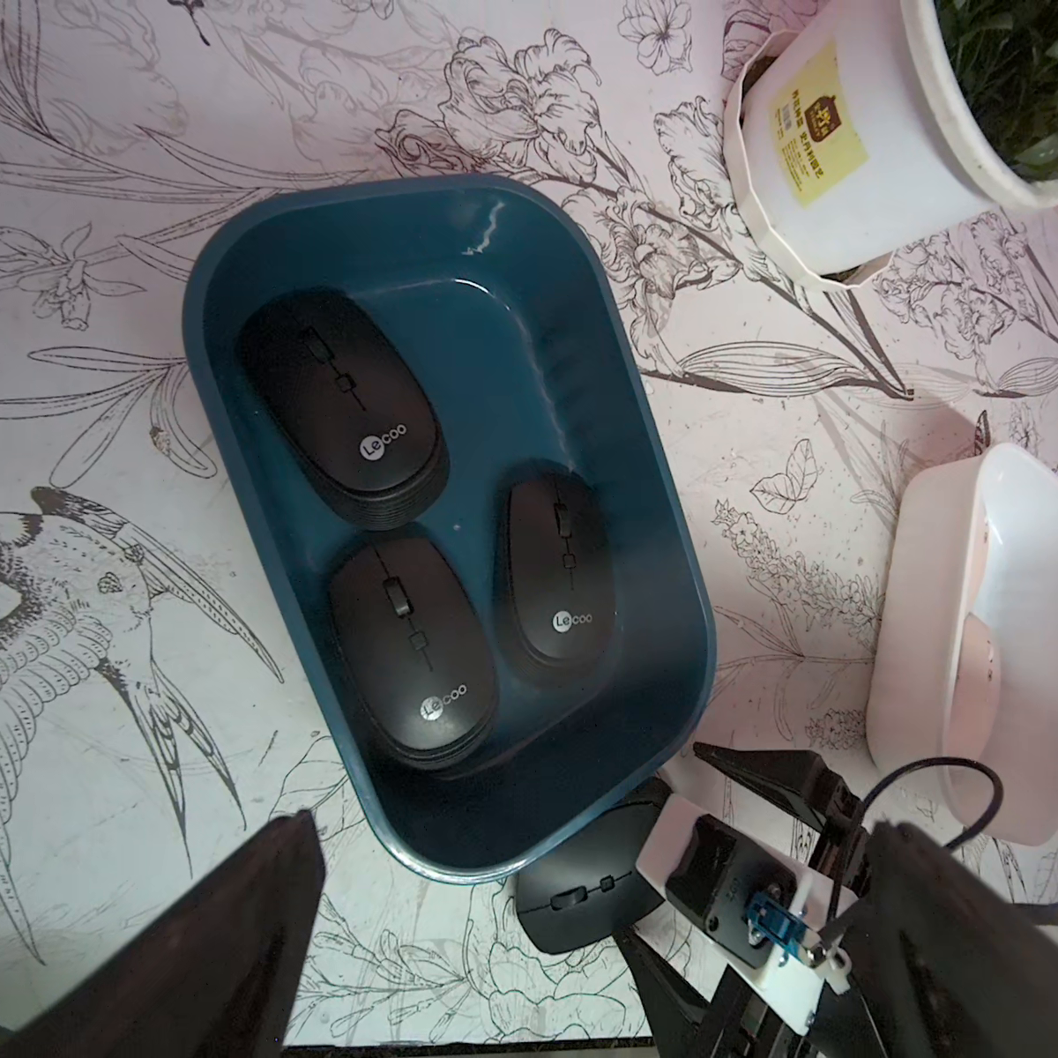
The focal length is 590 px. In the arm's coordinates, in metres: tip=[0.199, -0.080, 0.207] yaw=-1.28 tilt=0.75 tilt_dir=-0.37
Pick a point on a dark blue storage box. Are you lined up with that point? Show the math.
Dark blue storage box: at (463, 258)
Spot straight below the gripper: (392, 692)
Error right in the image: about 0.029 m
Error up in the image: about 0.187 m
Image right, in the arm's axes = (cos(yaw), sin(yaw)) = (cos(-1.28), sin(-1.28)) = (0.287, -0.958)
Image up, in the arm's axes = (-sin(yaw), cos(yaw)) = (0.958, 0.287)
Move = error right * image right + error up * image up = 0.029 * (0.287, -0.958) + 0.187 * (0.958, 0.287) = (0.187, 0.026) m
Goal = tip + move = (0.199, -0.080) + (0.187, 0.026) = (0.386, -0.054) m
Length of the move = sqrt(0.187^2 + 0.026^2) = 0.189 m
Lined up (within 0.02 m)? 0.189 >= 0.02, so no
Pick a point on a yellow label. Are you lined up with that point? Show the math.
Yellow label: at (822, 152)
Spot straight below the gripper: (392, 692)
Error right in the image: about 0.217 m
Error up in the image: about 0.268 m
Image right, in the arm's axes = (cos(yaw), sin(yaw)) = (cos(-1.28), sin(-1.28)) = (0.287, -0.958)
Image up, in the arm's axes = (-sin(yaw), cos(yaw)) = (0.958, 0.287)
Move = error right * image right + error up * image up = 0.217 * (0.287, -0.958) + 0.268 * (0.958, 0.287) = (0.319, -0.131) m
Goal = tip + move = (0.199, -0.080) + (0.319, -0.131) = (0.518, -0.211) m
Length of the move = sqrt(0.319^2 + (-0.131)^2) = 0.345 m
Lined up (within 0.02 m)? 0.345 >= 0.02, so no
